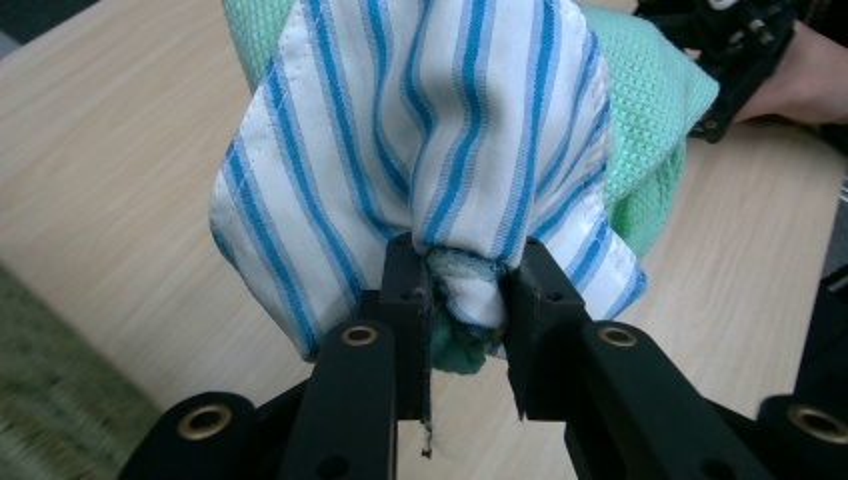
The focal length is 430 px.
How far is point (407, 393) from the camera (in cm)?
7.9
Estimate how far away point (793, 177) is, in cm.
35.2
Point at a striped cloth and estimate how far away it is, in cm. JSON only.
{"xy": [425, 127], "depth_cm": 8.8}
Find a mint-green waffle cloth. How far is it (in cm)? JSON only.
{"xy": [663, 93], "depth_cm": 11.0}
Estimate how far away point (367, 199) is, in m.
0.10
